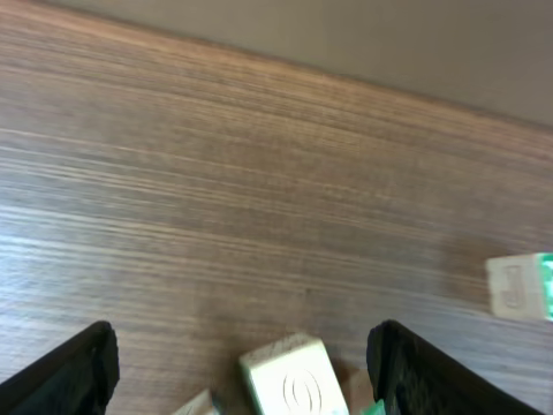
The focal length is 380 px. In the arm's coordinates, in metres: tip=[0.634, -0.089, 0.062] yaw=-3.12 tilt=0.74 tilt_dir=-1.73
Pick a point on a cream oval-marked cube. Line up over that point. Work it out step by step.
Cream oval-marked cube: at (292, 378)
Where the gripper would land: (221, 329)
Error right in the image ≈ 0.022 m
Error up in the image ≈ -0.014 m
Image right, in the arm's axes = (cos(yaw), sin(yaw)) = (cos(-3.12), sin(-3.12)) = (-1.000, -0.022)
Image up, in the arm's axes = (-sin(yaw), cos(yaw)) = (0.022, -1.000)
Move = error right × image right + error up × image up = 0.022 × (-1.000, -0.022) + (-0.014) × (0.022, -1.000) = (-0.022, 0.014) m
Target = tip + move = (0.634, -0.089) + (-0.022, 0.014) = (0.612, -0.075) m
Length of the move = √((-0.022)² + 0.014²) = 0.026 m
Lined up before the move (within 0.02 m)? 0.026 ≥ 0.02, so no
